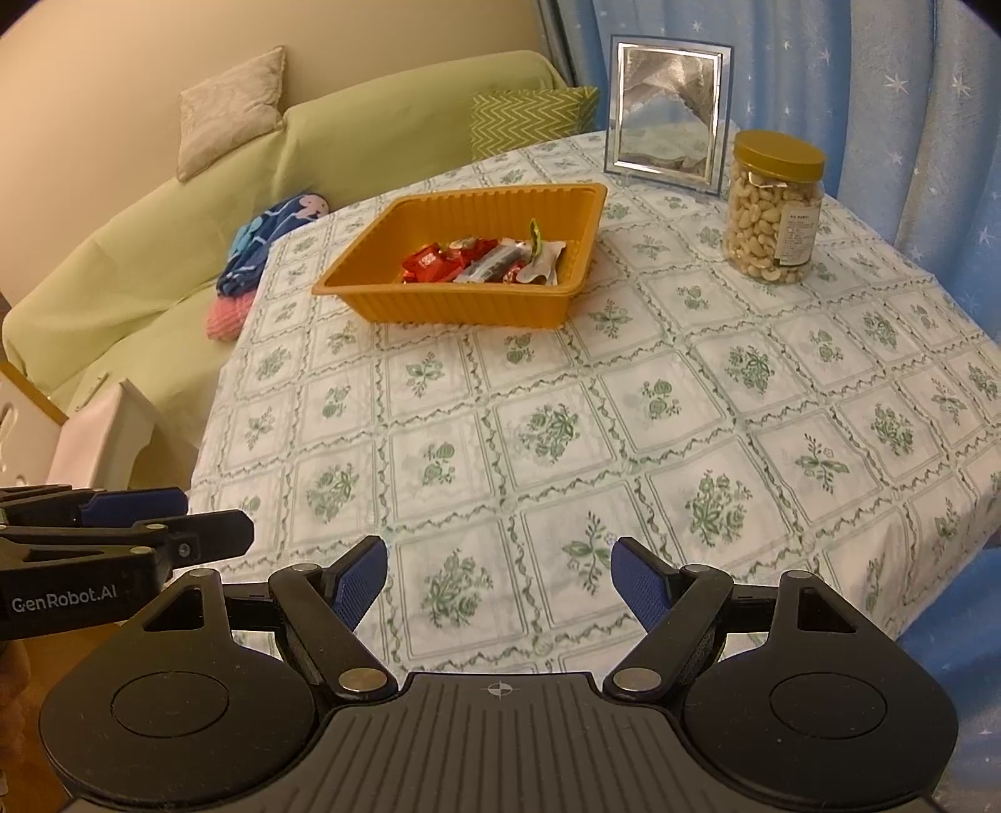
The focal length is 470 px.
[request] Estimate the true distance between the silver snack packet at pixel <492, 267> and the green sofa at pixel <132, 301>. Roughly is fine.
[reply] About 1835 mm.
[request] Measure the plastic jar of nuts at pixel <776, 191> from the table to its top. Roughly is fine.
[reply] About 134 mm.
